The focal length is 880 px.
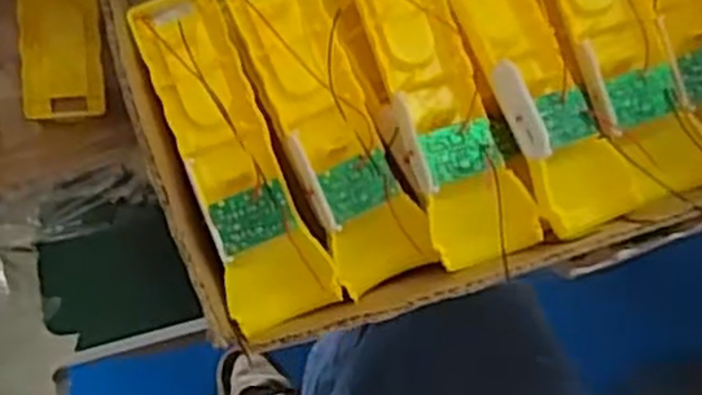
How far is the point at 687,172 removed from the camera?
1.467 feet

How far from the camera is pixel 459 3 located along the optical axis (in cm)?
43.1

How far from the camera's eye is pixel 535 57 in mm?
436

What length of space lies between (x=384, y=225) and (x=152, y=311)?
131mm

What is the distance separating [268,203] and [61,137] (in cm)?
14.1

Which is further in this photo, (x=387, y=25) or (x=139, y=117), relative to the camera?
(x=387, y=25)

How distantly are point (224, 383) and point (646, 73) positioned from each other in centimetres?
82.3

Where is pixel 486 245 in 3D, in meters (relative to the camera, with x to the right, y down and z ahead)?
(0.061, 0.022, 0.402)

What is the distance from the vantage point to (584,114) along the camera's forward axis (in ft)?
1.39

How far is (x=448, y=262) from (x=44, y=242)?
21.4cm

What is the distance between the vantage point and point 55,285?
0.45 m

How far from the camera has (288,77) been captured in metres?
0.42

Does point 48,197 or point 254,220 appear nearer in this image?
point 254,220

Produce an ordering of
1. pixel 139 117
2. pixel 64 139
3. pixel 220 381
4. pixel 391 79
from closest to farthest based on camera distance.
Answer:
pixel 139 117 → pixel 391 79 → pixel 64 139 → pixel 220 381

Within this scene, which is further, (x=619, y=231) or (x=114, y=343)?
(x=114, y=343)

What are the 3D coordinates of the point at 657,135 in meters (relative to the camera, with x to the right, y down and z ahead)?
(0.157, -0.032, 0.461)

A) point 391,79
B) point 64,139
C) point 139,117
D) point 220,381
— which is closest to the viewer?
point 139,117

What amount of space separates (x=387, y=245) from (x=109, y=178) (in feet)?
0.52

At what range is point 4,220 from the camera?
45.5 centimetres

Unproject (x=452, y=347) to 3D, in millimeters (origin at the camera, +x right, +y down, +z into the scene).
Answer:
(74, 110, 652)

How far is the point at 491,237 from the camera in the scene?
0.40m

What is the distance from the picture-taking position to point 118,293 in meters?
0.46
